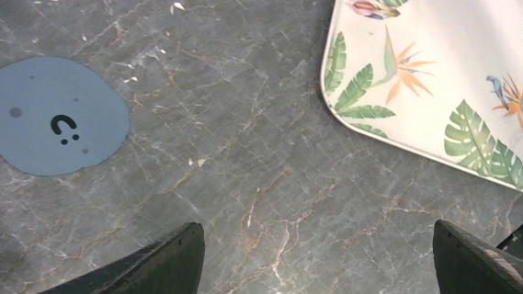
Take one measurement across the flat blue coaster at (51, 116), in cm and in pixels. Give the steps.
Physical span: about 8.3 cm
Edges: (33, 57), (71, 172)
Span in pixels = sqrt((71 - 33)^2 + (172 - 57)^2) = 121 px
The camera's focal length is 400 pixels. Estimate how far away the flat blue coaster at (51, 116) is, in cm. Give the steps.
Distance from the camera = focal length * physical span / span in pixels = 400 * 8.3 / 121 = 27.4 cm
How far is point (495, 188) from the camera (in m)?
0.43
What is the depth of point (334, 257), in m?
0.34
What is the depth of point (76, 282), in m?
0.09
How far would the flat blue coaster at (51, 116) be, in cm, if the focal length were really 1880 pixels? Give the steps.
Distance from the camera = focal length * physical span / span in pixels = 1880 * 8.3 / 121 = 129.0 cm
